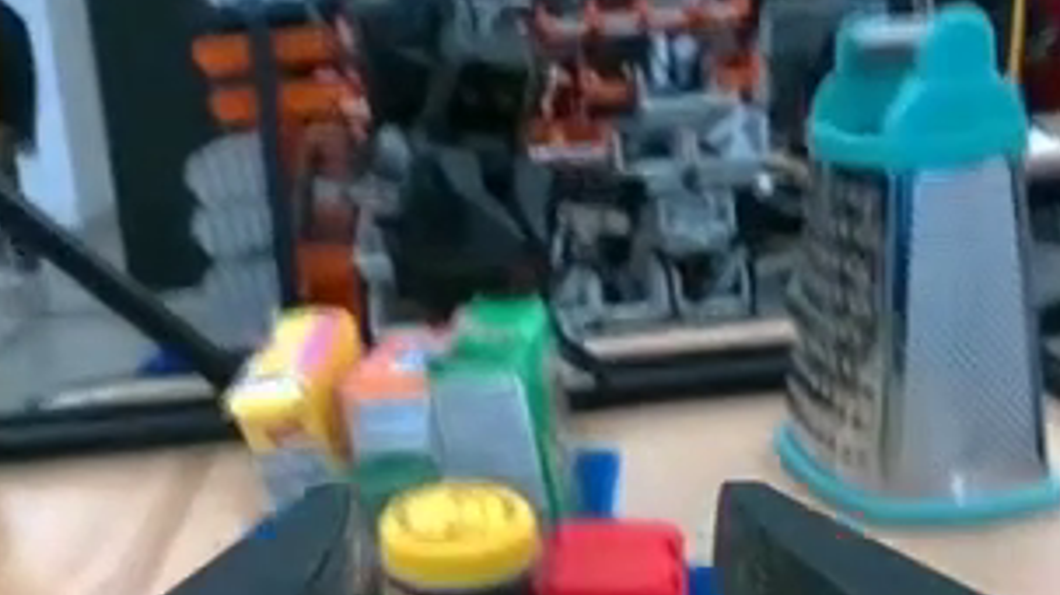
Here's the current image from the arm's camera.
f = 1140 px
With the camera turning leftward, would whatever is at the centre of the current view leave the shot earlier or later than the perforated metal grater?
=> later
Is more or less of the perforated metal grater found on the photo's right half than on its left half?
=> more
Which way should the camera turn, right or left, for the yellow box at pixel [281, 400] to still be visible after whatever is at the centre of the current view has left the frame?
=> left
